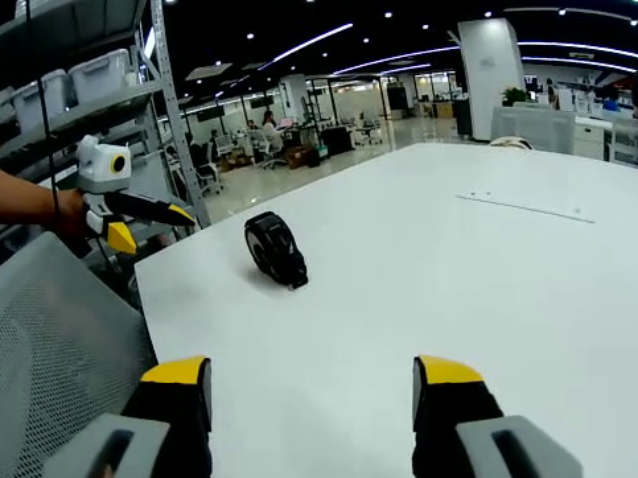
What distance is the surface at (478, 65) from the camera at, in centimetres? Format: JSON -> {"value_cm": 383.9}
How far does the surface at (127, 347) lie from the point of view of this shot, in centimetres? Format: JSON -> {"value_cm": 26.1}
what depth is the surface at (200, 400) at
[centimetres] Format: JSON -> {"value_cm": 7.4}
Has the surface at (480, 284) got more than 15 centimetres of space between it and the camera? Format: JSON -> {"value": true}
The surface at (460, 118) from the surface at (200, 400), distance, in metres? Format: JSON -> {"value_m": 6.034}
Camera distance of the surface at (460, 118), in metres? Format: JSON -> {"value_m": 4.748}
